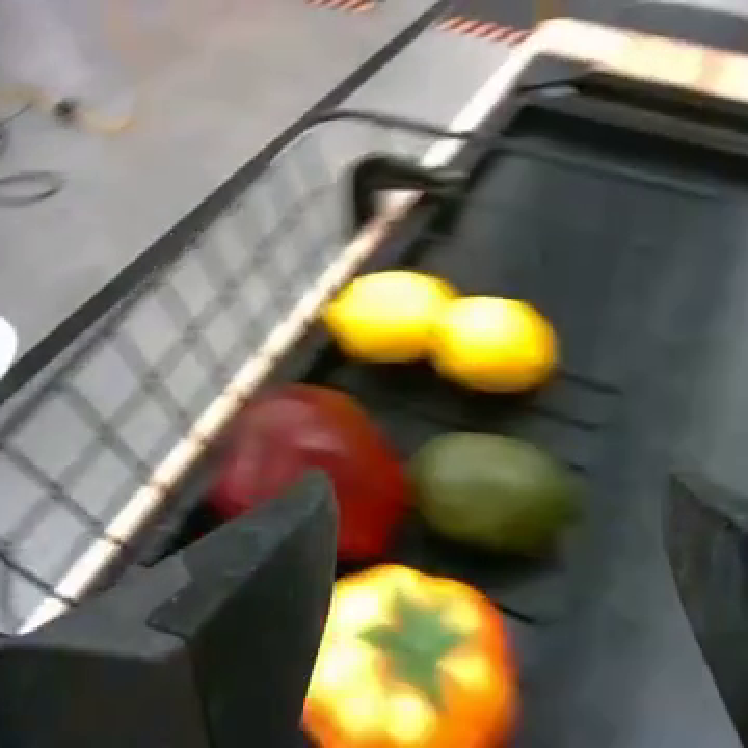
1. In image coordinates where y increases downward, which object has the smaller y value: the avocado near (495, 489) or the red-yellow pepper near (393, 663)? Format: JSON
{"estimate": "the avocado"}
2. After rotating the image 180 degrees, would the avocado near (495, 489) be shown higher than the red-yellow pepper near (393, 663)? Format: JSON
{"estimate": "no"}
